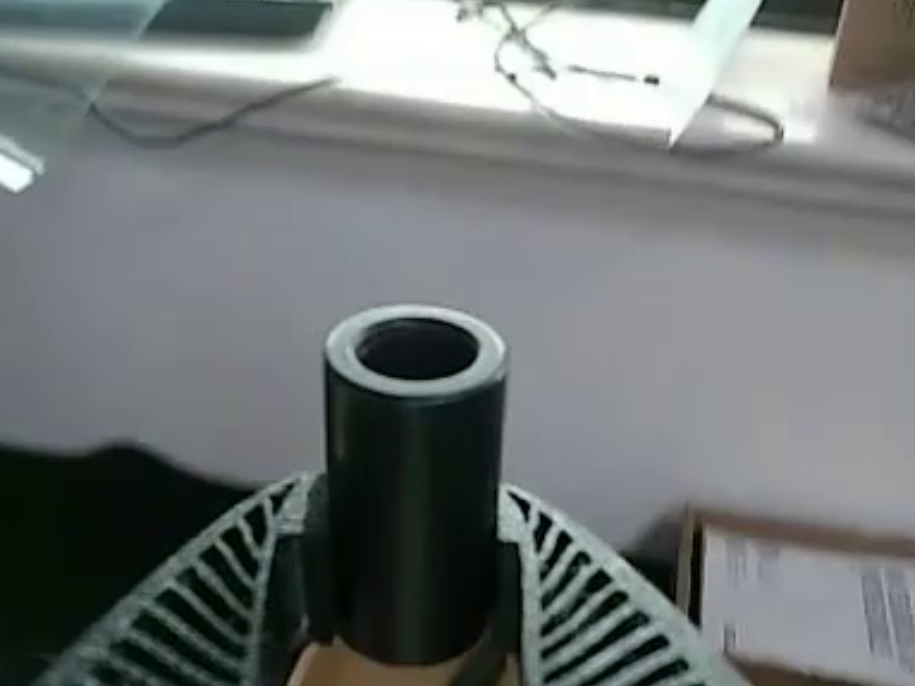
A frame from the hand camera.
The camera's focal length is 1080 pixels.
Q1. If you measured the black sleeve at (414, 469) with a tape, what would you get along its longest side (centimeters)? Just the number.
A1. 4.3

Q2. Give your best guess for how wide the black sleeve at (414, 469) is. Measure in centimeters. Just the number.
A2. 2.0

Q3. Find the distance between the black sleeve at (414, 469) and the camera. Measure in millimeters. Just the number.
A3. 117

